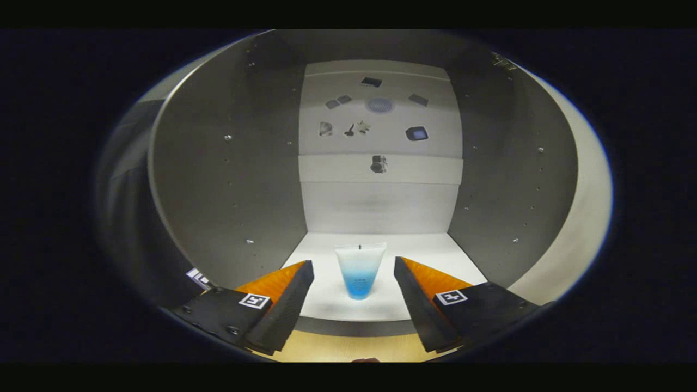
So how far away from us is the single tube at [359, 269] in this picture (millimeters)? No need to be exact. 187 millimeters
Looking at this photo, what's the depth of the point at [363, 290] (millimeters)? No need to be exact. 213 millimeters
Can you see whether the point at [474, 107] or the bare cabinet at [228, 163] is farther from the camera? The point at [474, 107]
